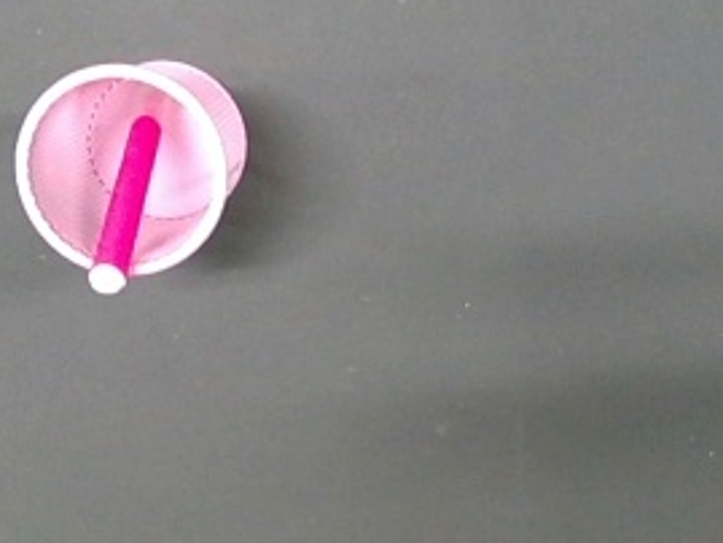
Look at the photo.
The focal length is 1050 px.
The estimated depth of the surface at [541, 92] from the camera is 52.7 centimeters.
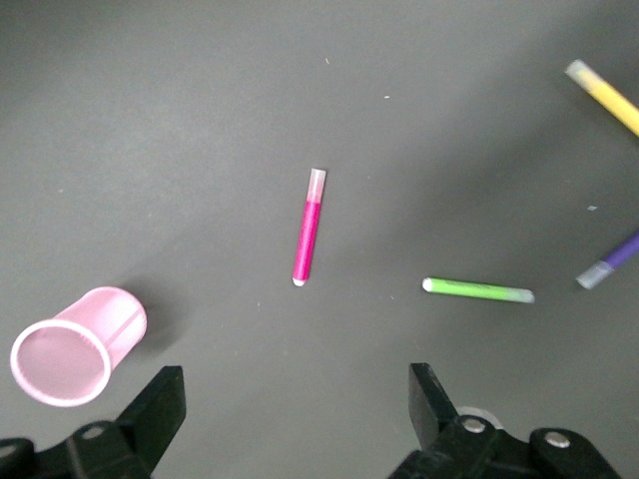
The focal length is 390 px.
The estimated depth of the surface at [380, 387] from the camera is 49.3 centimeters.
